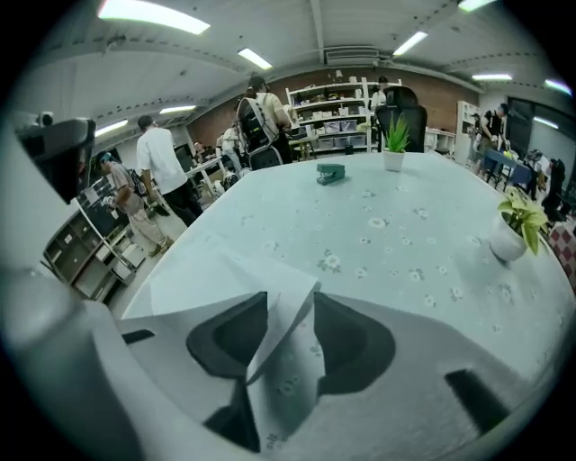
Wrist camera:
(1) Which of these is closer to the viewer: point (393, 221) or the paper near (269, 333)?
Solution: The paper near (269, 333).
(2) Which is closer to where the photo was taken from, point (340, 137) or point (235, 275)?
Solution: Point (235, 275).
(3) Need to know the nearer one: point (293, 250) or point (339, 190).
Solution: Point (293, 250).
